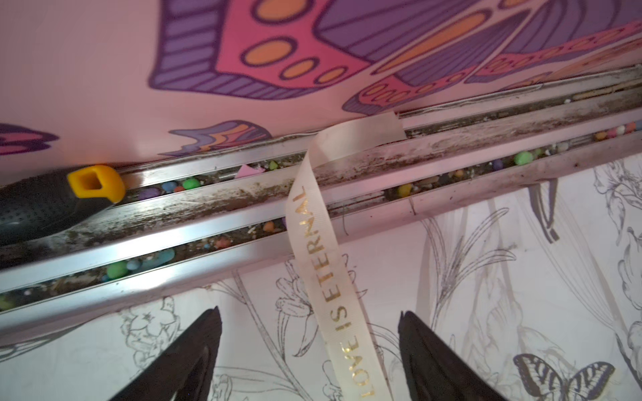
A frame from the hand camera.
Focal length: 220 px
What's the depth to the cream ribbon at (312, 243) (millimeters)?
124 millimeters.
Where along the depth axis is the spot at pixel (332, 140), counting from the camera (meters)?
0.165 meters.
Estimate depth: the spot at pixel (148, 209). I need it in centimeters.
14.9 centimeters.
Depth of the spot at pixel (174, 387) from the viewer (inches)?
2.5 inches.
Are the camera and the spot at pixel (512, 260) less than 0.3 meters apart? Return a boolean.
True
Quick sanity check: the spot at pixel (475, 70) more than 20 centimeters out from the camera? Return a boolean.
False
